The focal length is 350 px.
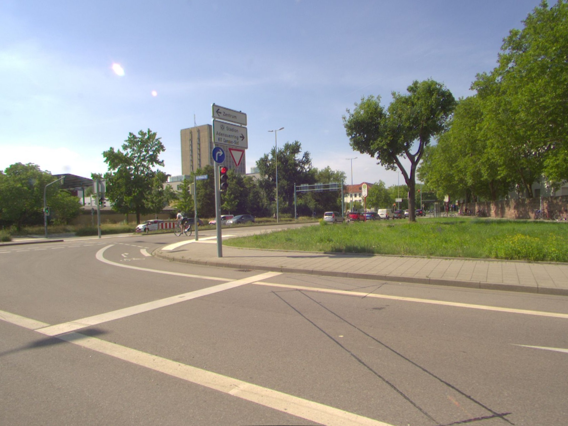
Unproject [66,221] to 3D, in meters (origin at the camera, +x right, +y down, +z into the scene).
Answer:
(-31.13, 1.21, 49.58)

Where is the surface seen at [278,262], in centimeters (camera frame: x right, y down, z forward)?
(-16, 150, 1094)

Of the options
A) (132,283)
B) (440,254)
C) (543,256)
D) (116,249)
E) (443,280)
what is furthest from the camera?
(116,249)

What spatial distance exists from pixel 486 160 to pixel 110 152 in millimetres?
48893

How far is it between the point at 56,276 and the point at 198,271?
12.5 ft

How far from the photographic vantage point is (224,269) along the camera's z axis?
416 inches

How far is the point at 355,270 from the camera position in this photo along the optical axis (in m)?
9.26

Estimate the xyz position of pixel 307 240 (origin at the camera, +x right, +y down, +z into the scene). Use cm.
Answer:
(105, 118, 1545)

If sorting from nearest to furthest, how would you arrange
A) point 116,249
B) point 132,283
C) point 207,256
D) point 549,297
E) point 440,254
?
point 549,297, point 132,283, point 440,254, point 207,256, point 116,249

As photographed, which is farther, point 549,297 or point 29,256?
point 29,256

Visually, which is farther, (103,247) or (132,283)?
(103,247)

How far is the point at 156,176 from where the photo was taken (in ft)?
176

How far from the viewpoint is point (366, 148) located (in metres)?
26.5

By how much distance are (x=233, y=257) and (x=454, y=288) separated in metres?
7.19

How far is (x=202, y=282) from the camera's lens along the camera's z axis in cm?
852

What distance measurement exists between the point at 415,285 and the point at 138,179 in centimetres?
5034

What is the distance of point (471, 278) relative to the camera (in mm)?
7858

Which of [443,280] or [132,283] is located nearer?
[443,280]

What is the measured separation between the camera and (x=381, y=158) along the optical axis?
26.1 meters

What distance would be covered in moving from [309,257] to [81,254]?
10110 mm

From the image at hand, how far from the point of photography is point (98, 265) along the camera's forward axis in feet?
38.6

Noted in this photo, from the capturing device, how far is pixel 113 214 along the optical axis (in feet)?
204

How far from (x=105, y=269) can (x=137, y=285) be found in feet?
11.5
